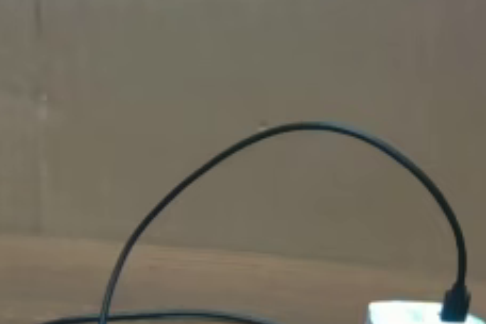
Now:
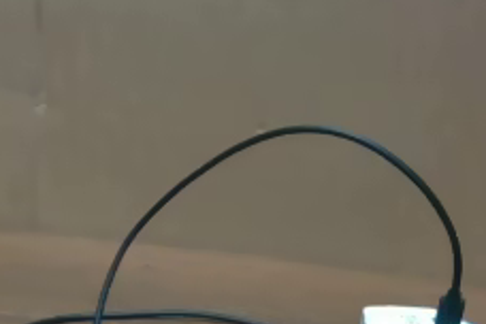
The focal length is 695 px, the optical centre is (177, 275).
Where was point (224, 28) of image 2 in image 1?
[224, 27]
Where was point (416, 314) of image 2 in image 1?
[422, 309]
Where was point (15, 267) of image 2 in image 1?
[20, 270]
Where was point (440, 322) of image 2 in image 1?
[445, 317]
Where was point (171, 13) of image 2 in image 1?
[170, 13]
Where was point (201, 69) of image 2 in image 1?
[201, 68]
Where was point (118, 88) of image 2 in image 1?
[118, 89]
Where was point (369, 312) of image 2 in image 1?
[375, 307]
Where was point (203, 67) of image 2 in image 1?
[203, 66]
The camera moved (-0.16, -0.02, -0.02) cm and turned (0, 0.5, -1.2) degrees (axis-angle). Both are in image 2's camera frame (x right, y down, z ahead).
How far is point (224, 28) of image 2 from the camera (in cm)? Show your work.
Match in image 1: (224, 27)
Lens distortion: small
With the camera's turn undone = (224, 27) rotated by (0, -0.5, 1.2) degrees = (223, 28)
Parallax in x = 223 - 224 = -1 px, too small to triangulate
Depth ≈ 55.5 cm
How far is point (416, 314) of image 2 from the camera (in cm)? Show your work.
Match in image 1: (422, 309)
Lens distortion: small
With the camera's turn undone = (422, 309) rotated by (0, -0.5, 1.2) degrees = (414, 314)
Parallax in x = 414 - 416 = -2 px, too small to triangulate
Depth ≈ 43.5 cm
